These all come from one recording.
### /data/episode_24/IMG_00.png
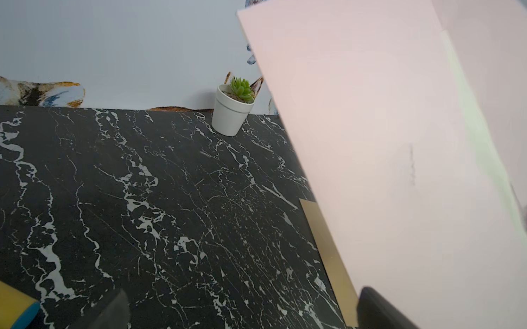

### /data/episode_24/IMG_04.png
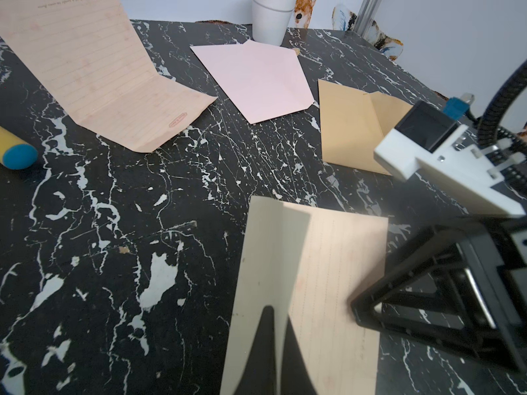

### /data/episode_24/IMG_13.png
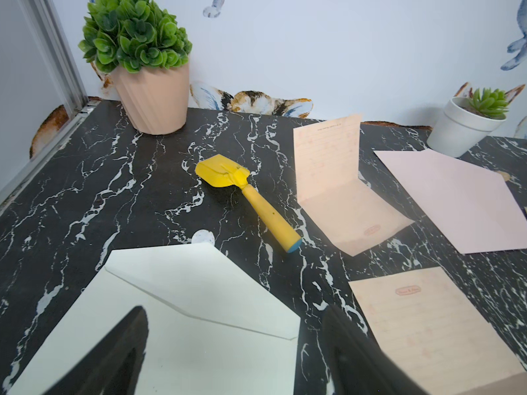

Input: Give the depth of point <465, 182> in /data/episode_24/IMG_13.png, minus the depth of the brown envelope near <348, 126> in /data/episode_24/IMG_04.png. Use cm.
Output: 8.2 cm
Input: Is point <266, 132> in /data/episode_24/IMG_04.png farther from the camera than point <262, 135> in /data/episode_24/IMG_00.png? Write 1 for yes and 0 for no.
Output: 0
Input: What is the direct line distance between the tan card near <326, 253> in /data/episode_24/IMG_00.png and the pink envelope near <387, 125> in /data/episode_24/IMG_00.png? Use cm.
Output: about 30.5 cm
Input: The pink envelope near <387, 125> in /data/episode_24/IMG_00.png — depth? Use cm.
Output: about 12.7 cm
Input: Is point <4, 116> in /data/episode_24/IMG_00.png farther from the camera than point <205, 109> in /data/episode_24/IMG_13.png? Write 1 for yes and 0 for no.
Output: 0
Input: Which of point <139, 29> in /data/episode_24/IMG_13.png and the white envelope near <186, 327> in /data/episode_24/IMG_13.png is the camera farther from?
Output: point <139, 29> in /data/episode_24/IMG_13.png
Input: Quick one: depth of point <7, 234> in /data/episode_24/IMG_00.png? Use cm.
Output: about 21.2 cm
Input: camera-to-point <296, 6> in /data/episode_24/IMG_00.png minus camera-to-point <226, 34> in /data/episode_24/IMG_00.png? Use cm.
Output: about -42.6 cm
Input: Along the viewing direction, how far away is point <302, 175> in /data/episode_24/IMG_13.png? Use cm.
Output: about 33.5 cm
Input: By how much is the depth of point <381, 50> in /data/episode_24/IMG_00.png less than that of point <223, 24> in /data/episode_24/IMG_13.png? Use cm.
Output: 28.1 cm
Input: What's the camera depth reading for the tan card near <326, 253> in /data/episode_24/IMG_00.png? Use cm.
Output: about 38.8 cm
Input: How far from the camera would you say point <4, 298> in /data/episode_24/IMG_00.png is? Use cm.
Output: about 16.0 cm
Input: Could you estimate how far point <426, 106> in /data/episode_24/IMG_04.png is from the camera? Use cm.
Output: about 13.3 cm
